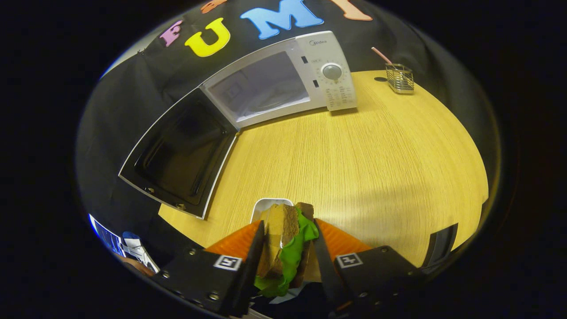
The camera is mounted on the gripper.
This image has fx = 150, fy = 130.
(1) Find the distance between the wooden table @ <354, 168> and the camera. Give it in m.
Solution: 0.236 m
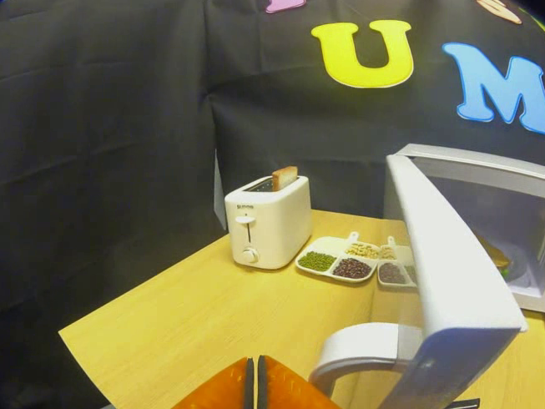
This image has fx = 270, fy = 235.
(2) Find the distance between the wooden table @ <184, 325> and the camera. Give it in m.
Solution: 0.364 m
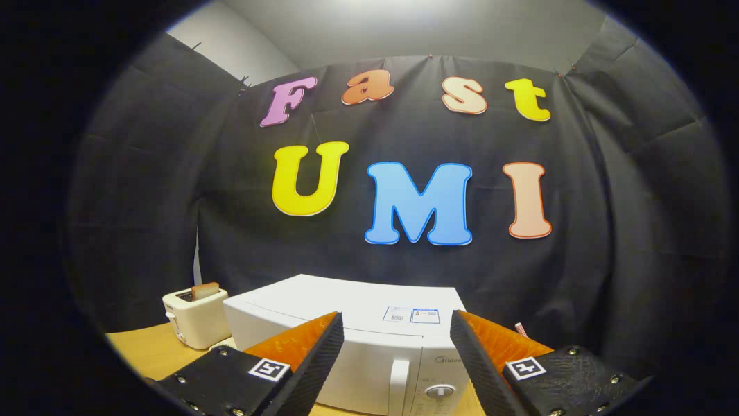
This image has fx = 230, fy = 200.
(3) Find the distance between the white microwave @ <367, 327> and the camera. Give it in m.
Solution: 0.258 m
